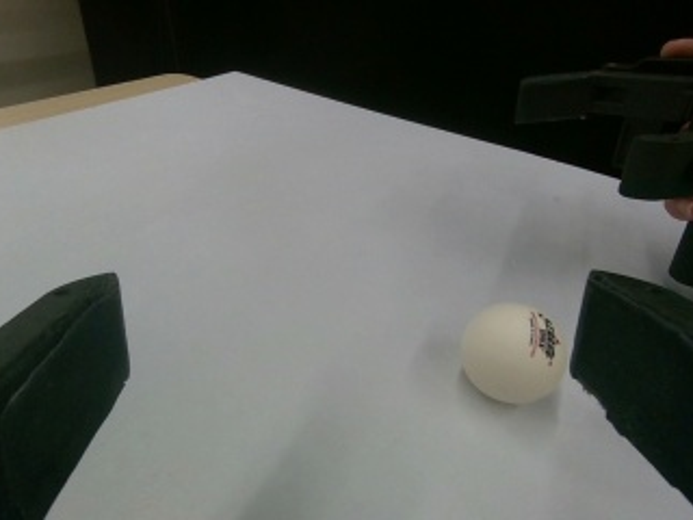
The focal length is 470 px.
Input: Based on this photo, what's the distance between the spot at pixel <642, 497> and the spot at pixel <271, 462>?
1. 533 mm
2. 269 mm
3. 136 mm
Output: 3
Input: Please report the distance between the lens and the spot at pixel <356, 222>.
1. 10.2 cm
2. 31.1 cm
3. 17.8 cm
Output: 2
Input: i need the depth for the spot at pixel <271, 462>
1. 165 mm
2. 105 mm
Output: 1
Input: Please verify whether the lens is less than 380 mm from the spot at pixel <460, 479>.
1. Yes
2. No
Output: 1
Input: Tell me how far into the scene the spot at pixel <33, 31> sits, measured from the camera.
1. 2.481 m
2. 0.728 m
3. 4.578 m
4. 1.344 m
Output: 4
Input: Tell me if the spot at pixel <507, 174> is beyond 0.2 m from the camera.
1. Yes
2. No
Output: 1
